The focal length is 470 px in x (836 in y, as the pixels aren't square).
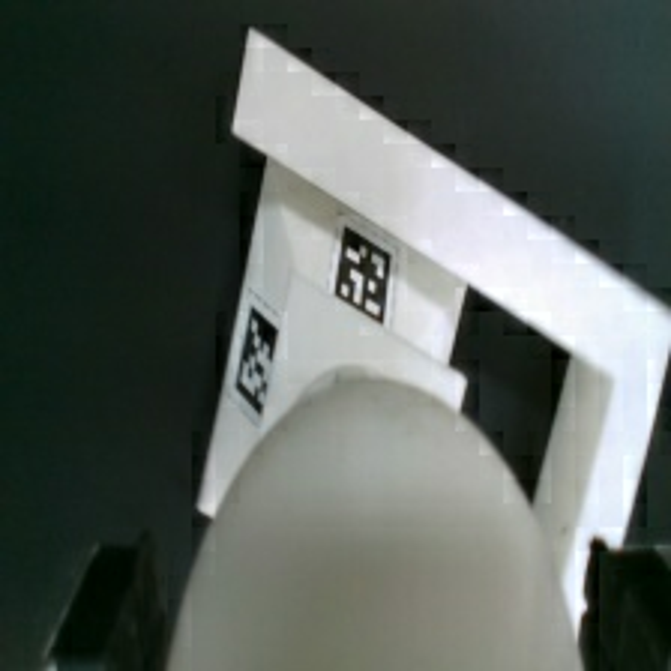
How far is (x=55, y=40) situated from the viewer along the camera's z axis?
181 mm

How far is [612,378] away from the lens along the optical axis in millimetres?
188

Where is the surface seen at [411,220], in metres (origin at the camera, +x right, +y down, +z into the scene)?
(0.026, -0.022, 0.171)

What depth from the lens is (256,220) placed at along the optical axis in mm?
189

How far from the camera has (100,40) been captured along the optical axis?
18.3cm

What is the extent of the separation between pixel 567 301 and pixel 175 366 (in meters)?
0.16

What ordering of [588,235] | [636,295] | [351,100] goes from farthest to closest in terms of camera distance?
[588,235]
[636,295]
[351,100]

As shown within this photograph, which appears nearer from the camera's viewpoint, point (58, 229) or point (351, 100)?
point (351, 100)

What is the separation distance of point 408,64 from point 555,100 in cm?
6.5

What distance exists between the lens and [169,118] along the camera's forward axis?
0.616ft

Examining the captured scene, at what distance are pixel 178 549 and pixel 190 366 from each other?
0.05 metres

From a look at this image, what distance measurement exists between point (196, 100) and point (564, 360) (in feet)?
0.56

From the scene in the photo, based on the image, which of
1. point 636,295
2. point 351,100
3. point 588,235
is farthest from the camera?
point 588,235

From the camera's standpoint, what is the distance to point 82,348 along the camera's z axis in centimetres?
19.3

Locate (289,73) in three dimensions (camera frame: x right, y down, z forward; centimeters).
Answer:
(-1.7, -4.9, 16.1)

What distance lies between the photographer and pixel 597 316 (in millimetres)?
184

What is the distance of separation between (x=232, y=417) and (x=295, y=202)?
0.183 ft

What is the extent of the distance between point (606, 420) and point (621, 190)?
0.205ft

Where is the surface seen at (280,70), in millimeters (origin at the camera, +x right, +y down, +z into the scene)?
(-20, -49, 160)

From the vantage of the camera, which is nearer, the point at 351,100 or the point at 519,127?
the point at 351,100

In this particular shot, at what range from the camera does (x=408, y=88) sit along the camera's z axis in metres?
0.20

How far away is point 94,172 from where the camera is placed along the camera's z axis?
187 millimetres

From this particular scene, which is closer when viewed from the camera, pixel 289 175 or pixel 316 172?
pixel 316 172
